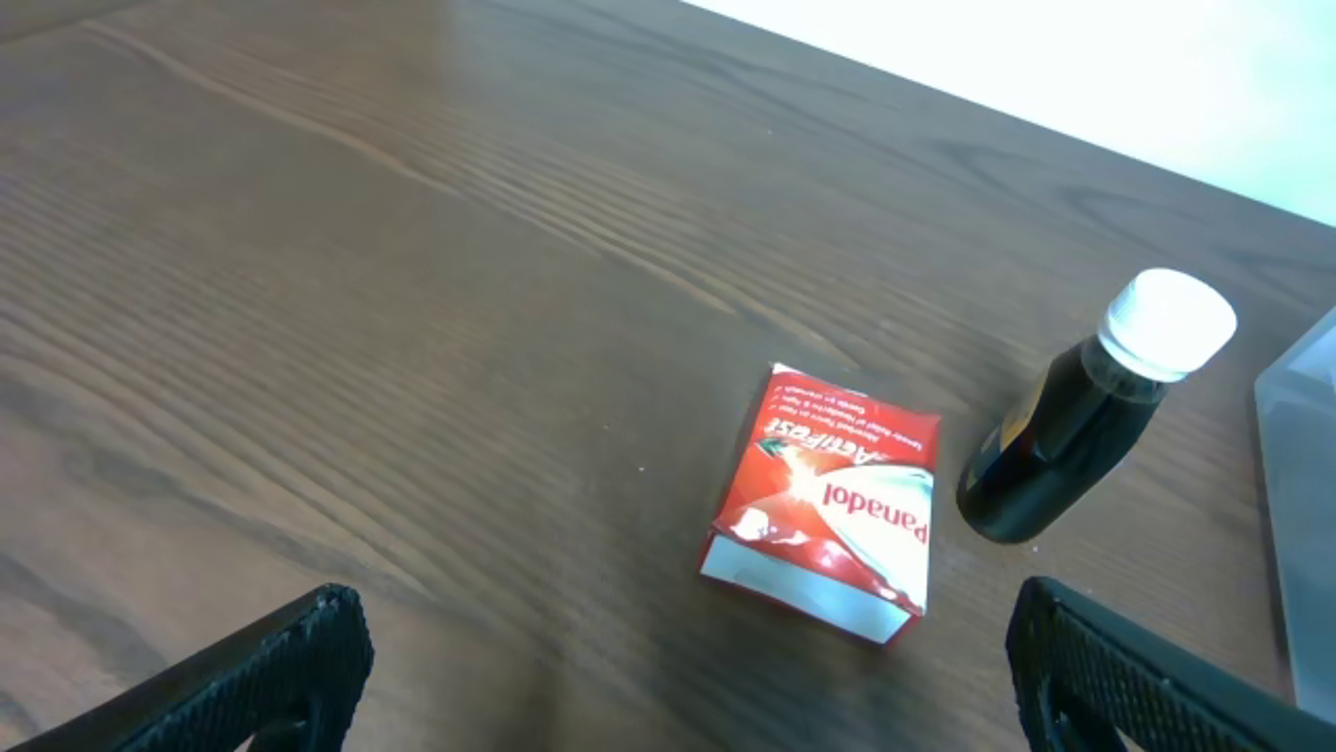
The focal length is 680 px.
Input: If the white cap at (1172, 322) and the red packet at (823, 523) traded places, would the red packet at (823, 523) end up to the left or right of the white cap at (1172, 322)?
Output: Right
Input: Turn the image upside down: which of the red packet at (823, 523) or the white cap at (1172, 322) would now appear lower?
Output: The white cap
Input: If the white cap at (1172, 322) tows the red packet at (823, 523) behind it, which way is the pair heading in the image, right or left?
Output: Right
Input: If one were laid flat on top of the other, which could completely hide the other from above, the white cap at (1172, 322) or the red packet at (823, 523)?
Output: The red packet
